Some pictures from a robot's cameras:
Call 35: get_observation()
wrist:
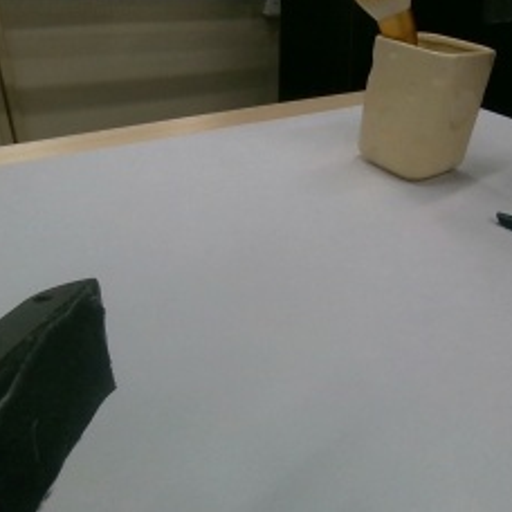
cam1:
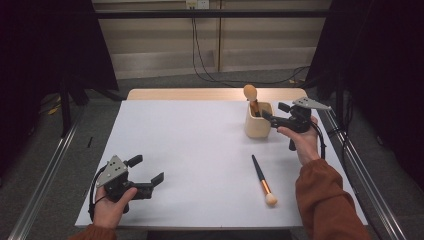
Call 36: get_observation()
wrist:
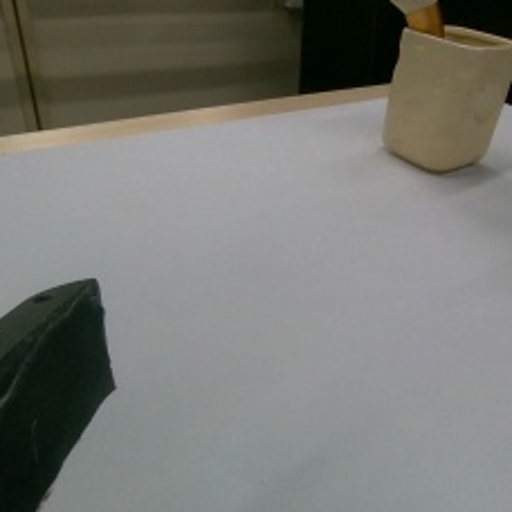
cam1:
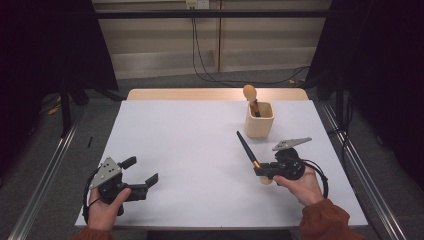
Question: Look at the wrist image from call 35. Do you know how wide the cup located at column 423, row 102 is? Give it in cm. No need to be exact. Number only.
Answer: 10

